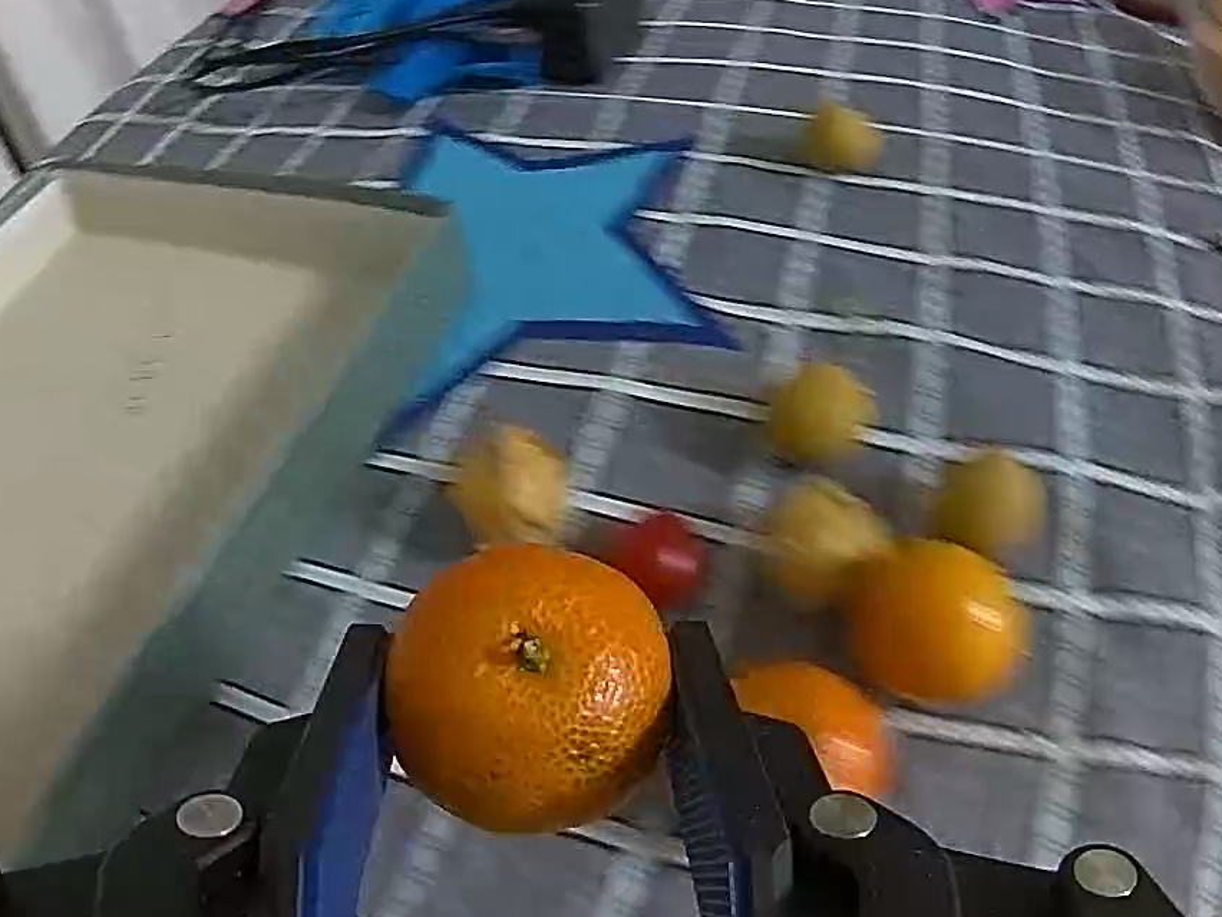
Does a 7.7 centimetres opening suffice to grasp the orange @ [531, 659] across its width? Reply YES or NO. YES
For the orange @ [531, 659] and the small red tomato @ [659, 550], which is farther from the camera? The small red tomato
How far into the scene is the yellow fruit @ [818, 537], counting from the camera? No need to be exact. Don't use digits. Eighteen centimetres
